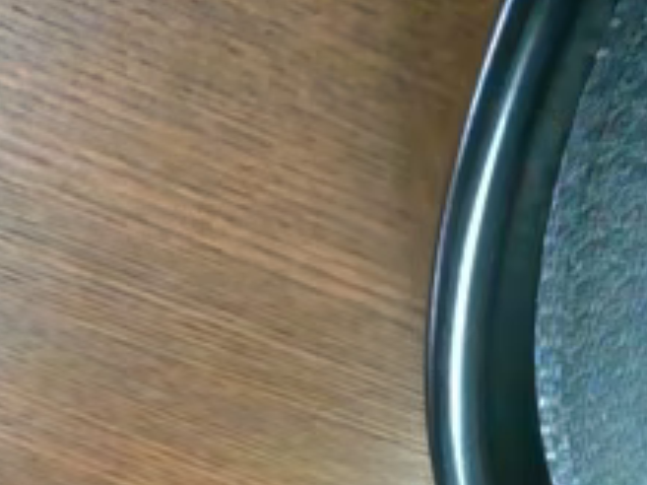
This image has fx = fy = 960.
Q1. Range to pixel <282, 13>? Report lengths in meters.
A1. 0.134 meters, roughly.

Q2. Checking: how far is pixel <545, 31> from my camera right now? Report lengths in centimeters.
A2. The depth is 11.0 centimeters.

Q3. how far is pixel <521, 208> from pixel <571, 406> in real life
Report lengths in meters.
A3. I'd say 0.046 meters.

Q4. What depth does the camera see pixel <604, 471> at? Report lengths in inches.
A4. That's 6.5 inches.

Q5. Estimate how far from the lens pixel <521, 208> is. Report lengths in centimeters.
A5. About 12.9 centimeters from the camera.

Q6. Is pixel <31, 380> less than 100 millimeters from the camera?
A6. No

